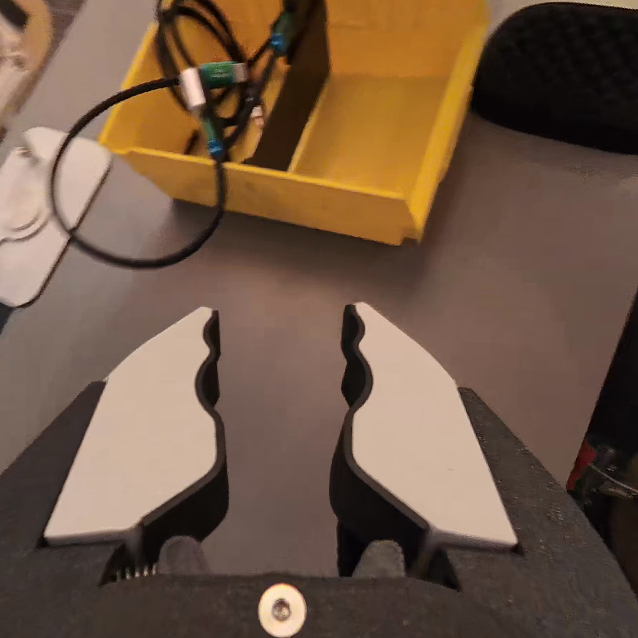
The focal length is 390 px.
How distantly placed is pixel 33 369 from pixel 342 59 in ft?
1.563

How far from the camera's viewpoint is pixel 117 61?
52.3cm

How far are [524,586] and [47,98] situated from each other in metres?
0.715

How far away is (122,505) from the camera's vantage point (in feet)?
0.201

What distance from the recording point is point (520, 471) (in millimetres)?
75

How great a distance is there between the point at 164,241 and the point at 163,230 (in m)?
0.014

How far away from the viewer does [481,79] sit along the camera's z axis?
391 mm

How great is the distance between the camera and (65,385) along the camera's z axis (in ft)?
1.306

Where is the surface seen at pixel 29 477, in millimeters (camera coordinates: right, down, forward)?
(-52, 28, 64)

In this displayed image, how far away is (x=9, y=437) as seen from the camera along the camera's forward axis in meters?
0.392

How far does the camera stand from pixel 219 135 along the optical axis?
0.319 metres

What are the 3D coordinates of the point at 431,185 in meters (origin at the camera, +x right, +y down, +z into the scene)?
(0.088, -0.107, 0.333)

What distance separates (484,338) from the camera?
342 millimetres

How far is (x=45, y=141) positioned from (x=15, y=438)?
38.2 cm

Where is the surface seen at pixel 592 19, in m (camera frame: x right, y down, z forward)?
(0.238, -0.264, 0.384)

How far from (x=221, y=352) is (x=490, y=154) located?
0.315 metres

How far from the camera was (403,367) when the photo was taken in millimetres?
100
